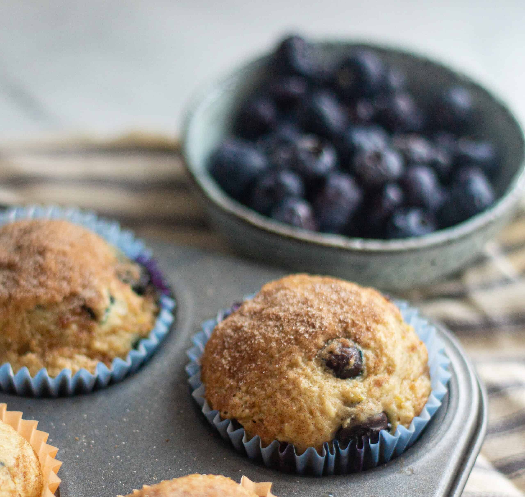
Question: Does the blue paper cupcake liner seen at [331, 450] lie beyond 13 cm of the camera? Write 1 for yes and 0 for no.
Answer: 1

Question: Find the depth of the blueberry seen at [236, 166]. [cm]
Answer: 32.7 cm

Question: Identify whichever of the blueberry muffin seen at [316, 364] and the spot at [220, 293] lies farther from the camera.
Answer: the spot at [220, 293]

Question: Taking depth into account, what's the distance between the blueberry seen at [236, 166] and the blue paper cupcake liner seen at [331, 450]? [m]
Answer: 0.121 m

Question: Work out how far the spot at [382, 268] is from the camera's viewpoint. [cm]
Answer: 29.9 cm

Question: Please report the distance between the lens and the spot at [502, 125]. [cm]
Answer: 35.0 cm

